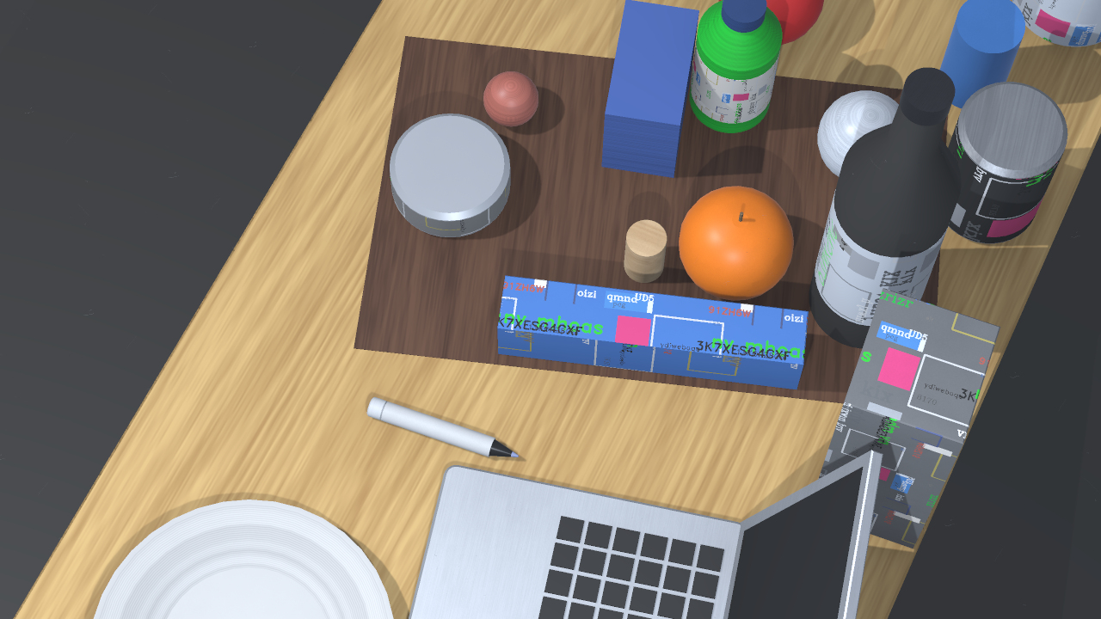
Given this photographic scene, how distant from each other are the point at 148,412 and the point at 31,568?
0.997m

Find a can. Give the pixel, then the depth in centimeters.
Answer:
(450, 174), 164.7 centimeters

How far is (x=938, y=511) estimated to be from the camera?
101.46 inches

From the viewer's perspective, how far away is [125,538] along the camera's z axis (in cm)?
157.4

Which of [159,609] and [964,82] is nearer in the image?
[159,609]

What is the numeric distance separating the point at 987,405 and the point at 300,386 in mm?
1207

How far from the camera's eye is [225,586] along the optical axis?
1.557 metres

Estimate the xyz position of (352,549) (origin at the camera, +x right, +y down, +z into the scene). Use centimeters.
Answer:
(-13.1, 15.9, 155.3)

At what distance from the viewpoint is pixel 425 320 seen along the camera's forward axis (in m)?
1.640

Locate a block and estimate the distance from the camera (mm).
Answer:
(648,88), 1625 mm

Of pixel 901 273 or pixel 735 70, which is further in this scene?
pixel 735 70

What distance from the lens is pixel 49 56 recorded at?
2799 mm

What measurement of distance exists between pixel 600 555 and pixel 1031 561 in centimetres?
111.6

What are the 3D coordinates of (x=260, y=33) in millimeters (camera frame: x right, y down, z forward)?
(-348, -332, 2814)

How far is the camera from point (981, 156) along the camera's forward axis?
157.1 centimetres

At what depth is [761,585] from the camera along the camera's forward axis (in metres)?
1.497

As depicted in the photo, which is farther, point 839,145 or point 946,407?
point 839,145

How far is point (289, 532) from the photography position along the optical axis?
156.2cm

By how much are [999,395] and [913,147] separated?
1.272 m
